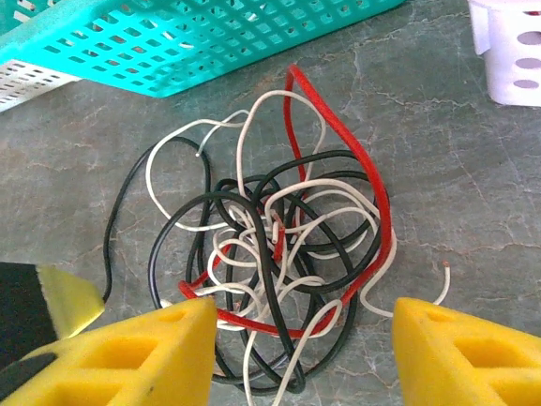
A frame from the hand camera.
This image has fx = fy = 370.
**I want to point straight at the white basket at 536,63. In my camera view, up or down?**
up

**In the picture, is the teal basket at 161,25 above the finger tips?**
yes

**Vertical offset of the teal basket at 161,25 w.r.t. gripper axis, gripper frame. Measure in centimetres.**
6.2 up

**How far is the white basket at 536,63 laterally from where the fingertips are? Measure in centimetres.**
7.9 to the right

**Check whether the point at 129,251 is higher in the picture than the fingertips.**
yes

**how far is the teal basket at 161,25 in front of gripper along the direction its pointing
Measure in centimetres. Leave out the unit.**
12.4

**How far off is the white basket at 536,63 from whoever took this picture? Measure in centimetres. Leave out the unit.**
12.4

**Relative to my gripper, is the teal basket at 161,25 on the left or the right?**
left

